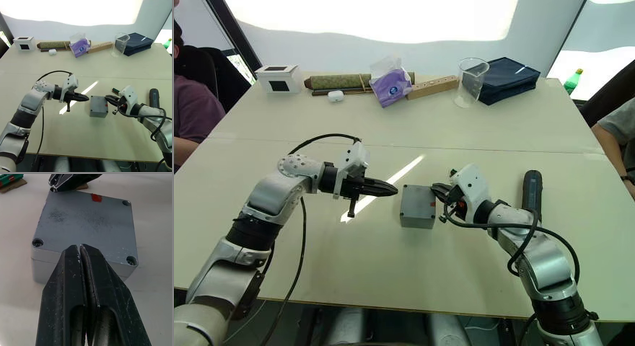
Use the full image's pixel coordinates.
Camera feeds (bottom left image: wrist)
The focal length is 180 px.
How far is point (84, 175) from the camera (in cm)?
15.1
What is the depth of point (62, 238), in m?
0.13
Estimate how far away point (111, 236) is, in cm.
13.4
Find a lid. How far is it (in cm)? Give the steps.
Position in the image: (91, 224)
Endpoints: (37, 225), (133, 229)
Size in pixels = √((133 - 37)² + (229 - 225)²) = 96 px
Physical size ≈ 7.5 cm
Distance = focal length × physical size / size in pixels = 180 × 7.5 / 96 = 14.1 cm
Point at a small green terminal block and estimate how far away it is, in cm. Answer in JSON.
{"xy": [8, 176], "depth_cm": 23.2}
